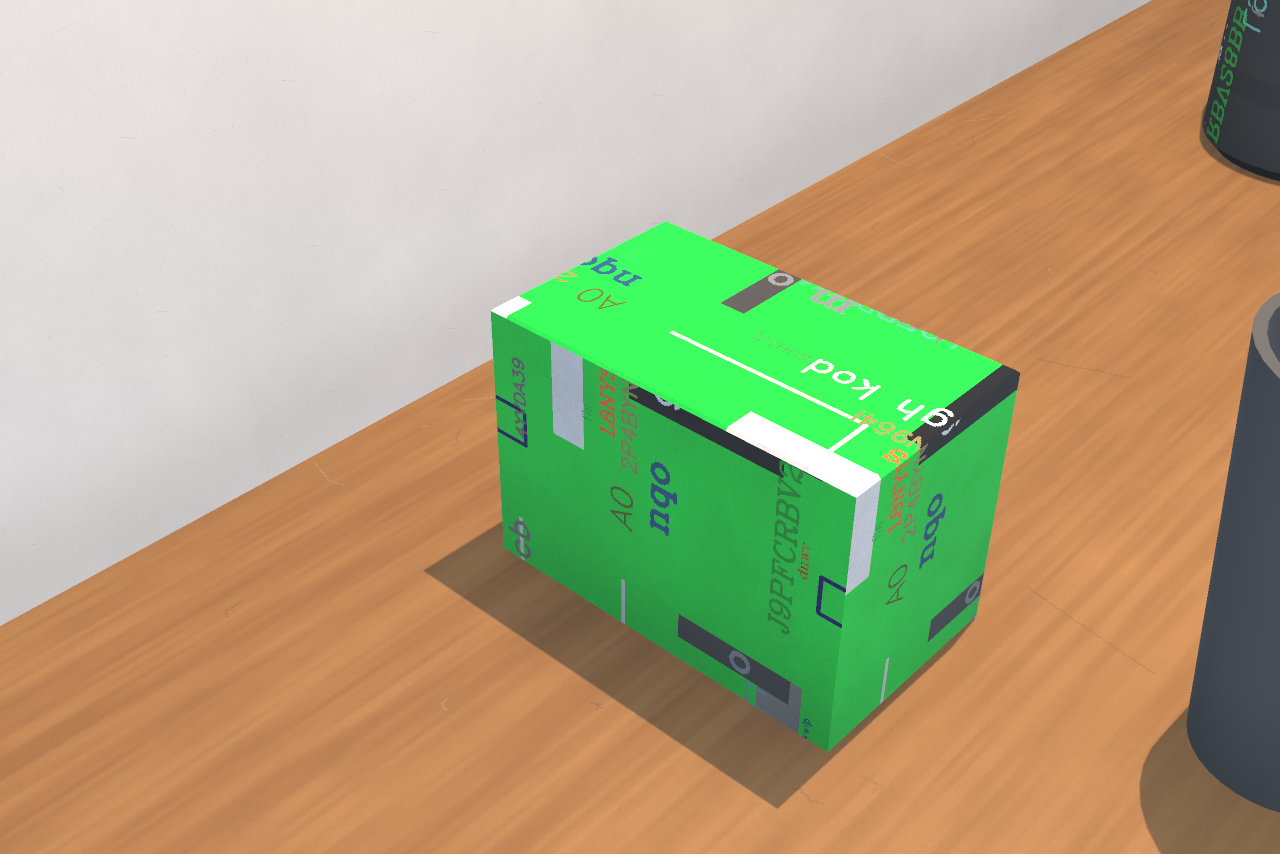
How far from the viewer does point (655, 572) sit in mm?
389

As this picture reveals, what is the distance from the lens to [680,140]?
0.604m

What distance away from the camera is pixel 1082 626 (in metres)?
0.411

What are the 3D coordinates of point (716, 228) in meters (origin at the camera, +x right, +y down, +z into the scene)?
(0.033, -0.085, 0.648)

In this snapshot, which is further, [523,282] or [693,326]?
[523,282]

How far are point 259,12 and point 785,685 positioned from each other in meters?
0.239

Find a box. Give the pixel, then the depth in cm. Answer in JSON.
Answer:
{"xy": [750, 470], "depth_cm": 34.7}

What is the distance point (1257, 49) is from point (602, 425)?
0.384 metres

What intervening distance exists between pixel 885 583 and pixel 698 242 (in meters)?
0.115

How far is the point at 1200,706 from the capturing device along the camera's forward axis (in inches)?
14.43

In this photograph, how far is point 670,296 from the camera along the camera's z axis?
15.54 inches

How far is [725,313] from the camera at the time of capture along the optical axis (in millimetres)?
388

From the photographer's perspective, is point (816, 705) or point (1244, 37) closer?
point (816, 705)

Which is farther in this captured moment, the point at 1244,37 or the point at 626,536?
the point at 1244,37

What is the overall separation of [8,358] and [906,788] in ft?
0.864

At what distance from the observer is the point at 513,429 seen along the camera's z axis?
0.406 metres

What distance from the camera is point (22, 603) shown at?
0.450 metres

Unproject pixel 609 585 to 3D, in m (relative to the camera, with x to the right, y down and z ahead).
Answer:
(-0.008, 0.042, 0.406)
